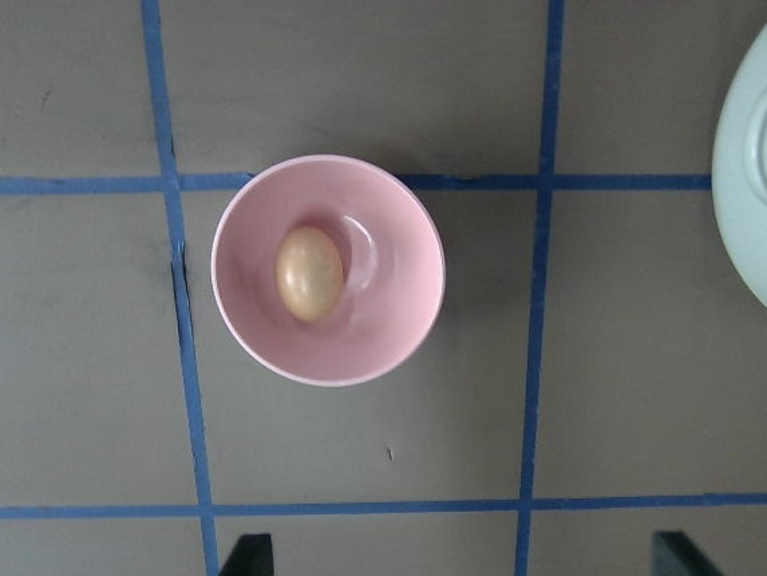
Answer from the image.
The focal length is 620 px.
### Before the grasp: does the egg at pixel (309,271) fit within a 29 millimetres grip aperture?
no

